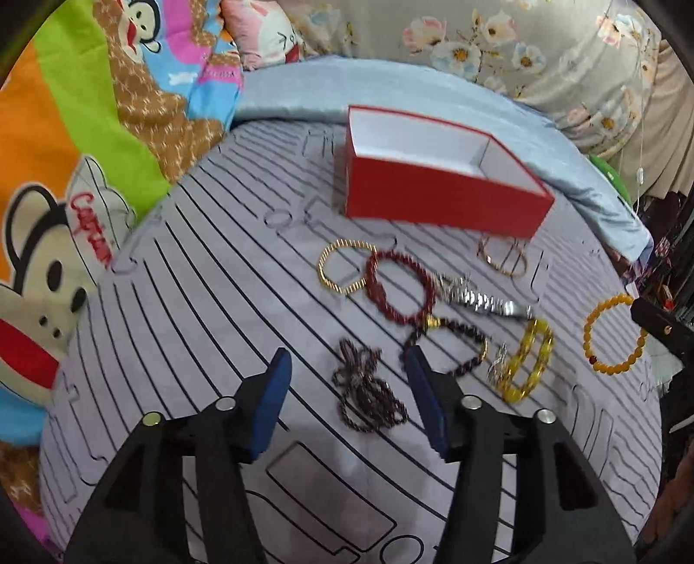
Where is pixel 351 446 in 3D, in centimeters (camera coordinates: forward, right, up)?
(13.0, 0.2, -9.3)

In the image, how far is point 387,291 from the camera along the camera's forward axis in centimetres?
20.1

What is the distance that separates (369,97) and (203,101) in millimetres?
324

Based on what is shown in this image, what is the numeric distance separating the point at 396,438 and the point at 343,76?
824 millimetres

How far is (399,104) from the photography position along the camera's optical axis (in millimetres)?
439

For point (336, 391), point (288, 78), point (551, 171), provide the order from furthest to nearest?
point (288, 78) > point (551, 171) > point (336, 391)

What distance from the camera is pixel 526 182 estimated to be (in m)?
0.26

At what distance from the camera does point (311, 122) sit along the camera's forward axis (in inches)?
15.67

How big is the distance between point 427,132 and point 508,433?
15.51 inches

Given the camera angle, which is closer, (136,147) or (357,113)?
(136,147)

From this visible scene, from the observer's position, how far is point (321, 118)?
39.0 centimetres

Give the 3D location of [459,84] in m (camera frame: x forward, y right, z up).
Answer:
(0.803, 0.465, 0.814)

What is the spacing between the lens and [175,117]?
1.001 ft

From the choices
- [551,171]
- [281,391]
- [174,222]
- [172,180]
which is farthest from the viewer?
[551,171]

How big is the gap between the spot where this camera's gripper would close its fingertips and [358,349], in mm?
41

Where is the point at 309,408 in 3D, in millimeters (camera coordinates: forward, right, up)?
(142, -22, -74)

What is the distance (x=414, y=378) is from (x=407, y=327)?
81mm

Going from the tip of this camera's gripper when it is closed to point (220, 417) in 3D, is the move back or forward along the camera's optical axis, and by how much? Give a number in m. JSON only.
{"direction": "back", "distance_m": 0.064}

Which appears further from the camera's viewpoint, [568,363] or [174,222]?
[174,222]

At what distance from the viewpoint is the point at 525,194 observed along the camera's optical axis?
21.6 centimetres

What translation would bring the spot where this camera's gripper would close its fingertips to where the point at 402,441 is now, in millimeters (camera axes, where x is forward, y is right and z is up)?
(3, 32, -58)

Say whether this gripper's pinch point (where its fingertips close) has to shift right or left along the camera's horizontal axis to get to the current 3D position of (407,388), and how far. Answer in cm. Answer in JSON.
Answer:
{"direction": "right", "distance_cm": 3.9}

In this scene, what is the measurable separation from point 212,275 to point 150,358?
0.08 m

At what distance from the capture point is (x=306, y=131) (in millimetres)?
377

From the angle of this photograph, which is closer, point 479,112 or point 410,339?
point 410,339

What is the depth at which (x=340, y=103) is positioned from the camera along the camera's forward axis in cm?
39.5

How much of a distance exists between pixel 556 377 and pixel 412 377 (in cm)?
16.5
